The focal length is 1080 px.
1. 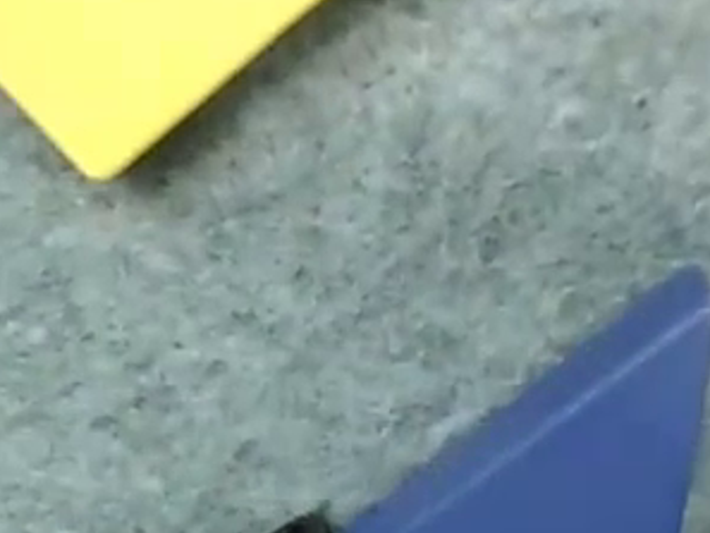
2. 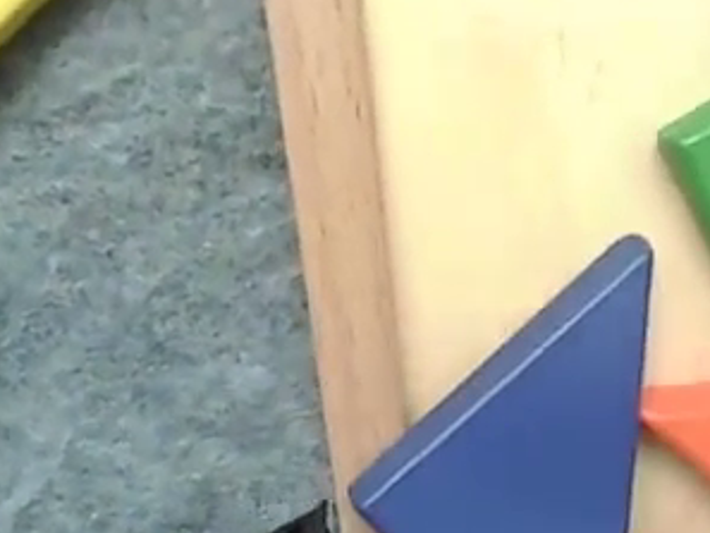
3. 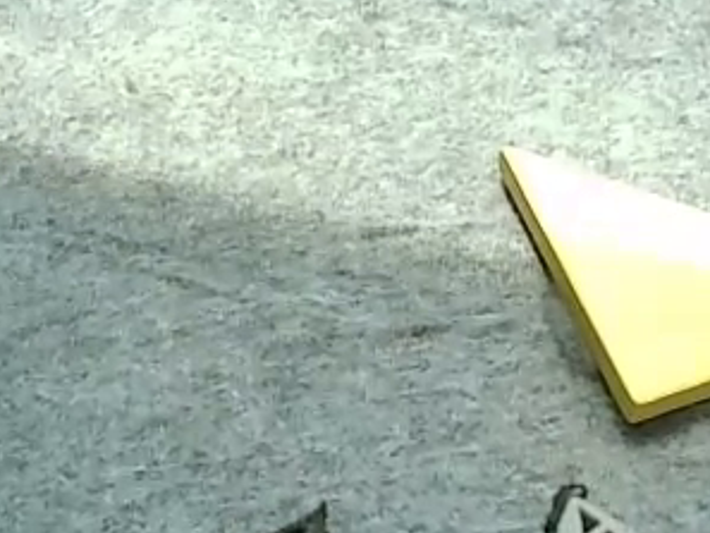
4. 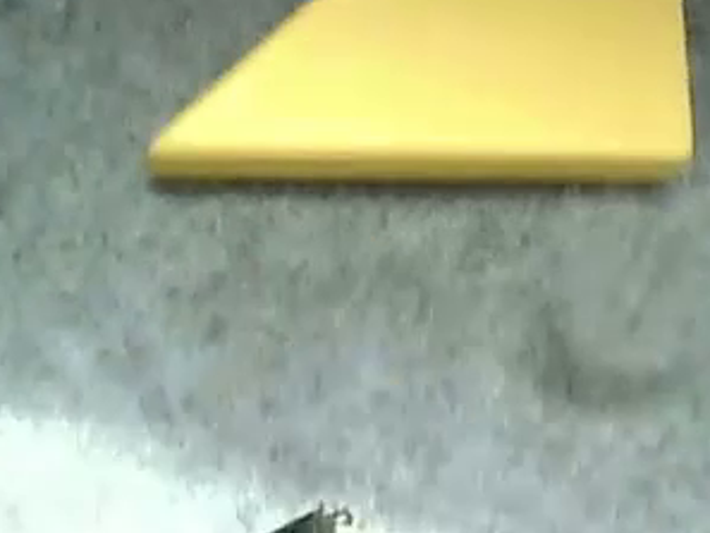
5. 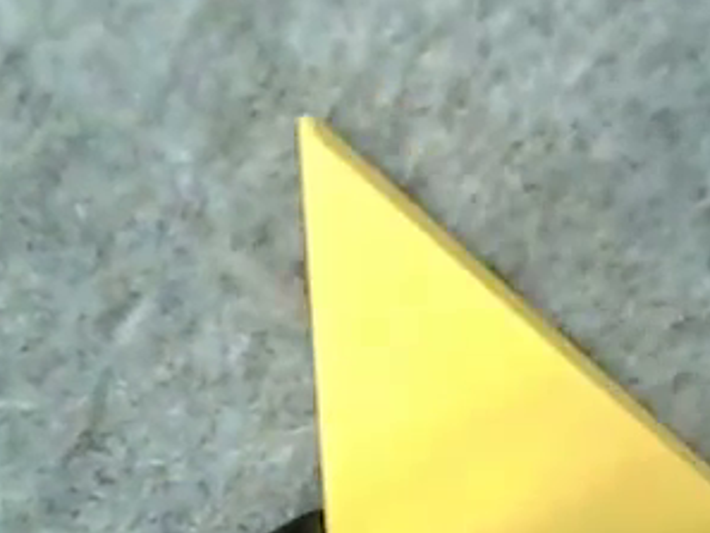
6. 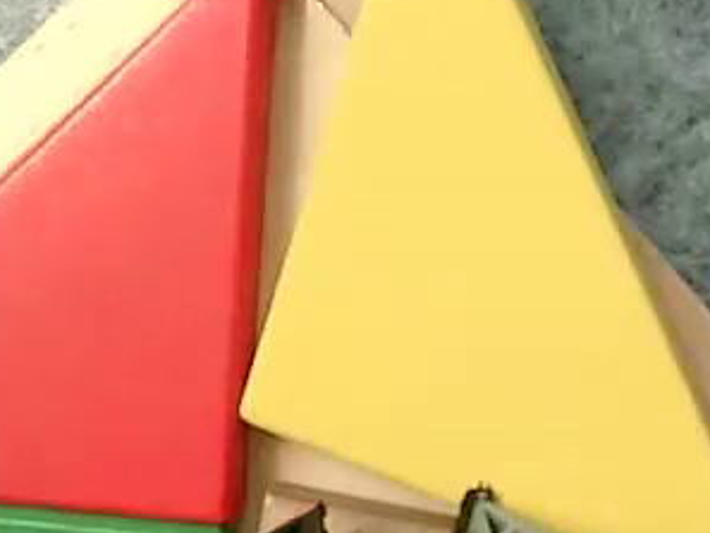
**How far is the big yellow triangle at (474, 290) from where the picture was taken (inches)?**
5 in

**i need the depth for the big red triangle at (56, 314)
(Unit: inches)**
5 in

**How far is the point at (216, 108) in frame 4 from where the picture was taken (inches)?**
5 in

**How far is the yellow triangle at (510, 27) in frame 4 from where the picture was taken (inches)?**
5 in

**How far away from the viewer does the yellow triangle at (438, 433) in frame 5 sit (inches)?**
4 in

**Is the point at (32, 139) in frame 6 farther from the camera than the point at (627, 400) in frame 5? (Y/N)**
Y

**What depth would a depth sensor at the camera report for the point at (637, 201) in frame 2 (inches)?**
5 in

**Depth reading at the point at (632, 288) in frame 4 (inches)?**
5 in

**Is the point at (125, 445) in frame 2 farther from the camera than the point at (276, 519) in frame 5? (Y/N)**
Y

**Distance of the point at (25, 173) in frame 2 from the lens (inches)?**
5 in

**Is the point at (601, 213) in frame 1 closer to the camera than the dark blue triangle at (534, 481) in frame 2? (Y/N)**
Y

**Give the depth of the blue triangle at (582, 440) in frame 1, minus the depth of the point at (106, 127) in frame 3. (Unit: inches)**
-6 in

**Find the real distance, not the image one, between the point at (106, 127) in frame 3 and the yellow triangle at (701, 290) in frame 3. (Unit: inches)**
6 in

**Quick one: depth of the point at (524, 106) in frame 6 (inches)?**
5 in

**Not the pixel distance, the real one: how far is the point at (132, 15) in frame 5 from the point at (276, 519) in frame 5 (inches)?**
2 in

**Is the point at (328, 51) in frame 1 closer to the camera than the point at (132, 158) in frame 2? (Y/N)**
Y

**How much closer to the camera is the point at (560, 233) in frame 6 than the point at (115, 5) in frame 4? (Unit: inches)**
1 in

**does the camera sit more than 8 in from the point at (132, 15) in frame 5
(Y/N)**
N

